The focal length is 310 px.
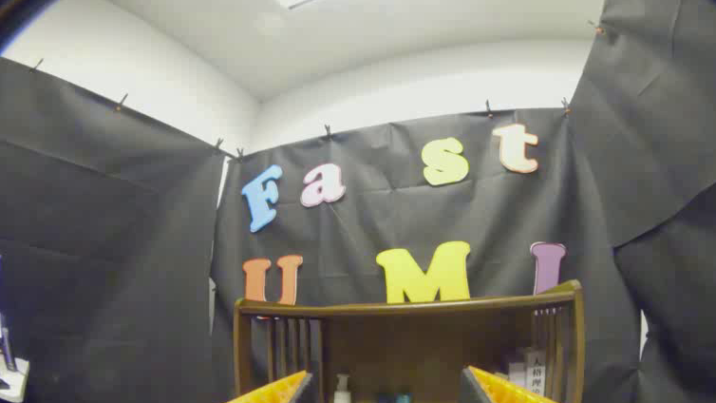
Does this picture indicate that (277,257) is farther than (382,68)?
No

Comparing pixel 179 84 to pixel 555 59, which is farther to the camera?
pixel 179 84

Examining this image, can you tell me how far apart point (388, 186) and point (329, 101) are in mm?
1385

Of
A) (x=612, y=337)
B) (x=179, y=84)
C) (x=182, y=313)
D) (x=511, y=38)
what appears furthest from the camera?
(x=179, y=84)

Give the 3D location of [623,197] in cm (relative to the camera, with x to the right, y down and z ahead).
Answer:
(89.9, -7.2, 75.7)

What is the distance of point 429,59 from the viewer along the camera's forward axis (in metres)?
2.094

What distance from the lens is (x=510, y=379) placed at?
0.414 metres

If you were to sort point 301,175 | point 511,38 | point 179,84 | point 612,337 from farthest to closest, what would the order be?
point 179,84 → point 511,38 → point 301,175 → point 612,337

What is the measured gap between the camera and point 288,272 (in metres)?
1.270

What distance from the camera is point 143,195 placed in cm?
119.8

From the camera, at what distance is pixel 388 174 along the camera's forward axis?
4.475 feet

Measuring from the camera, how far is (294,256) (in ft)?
4.292

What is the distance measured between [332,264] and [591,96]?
1400 mm

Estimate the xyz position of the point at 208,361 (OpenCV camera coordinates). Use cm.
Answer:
(-72.5, 79.8, 110.1)

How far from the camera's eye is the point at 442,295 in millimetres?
1007

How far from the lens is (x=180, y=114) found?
2082mm

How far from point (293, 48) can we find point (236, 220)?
188.5cm

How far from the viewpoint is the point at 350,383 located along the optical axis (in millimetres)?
663

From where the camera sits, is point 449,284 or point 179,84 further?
point 179,84

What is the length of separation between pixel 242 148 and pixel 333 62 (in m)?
1.292

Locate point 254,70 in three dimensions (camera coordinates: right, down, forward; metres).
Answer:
(-1.023, -1.500, 2.600)

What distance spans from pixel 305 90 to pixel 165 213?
1862 millimetres

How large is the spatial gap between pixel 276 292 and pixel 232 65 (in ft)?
8.364
